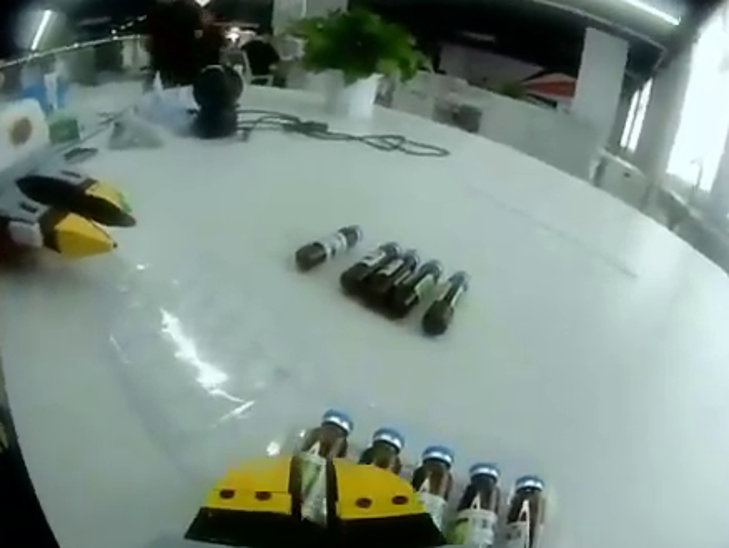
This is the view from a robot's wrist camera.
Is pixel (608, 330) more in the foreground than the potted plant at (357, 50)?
yes
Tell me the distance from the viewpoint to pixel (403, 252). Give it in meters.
Close to 0.290 m.
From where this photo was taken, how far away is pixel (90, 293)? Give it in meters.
The camera is 0.201 m from pixel (90, 293).
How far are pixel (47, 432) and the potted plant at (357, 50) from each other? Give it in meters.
I'd say 0.918 m.
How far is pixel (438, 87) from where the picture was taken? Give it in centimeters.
About 355.1 cm from the camera.
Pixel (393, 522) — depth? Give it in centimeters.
Roughly 6.9 cm from the viewpoint.
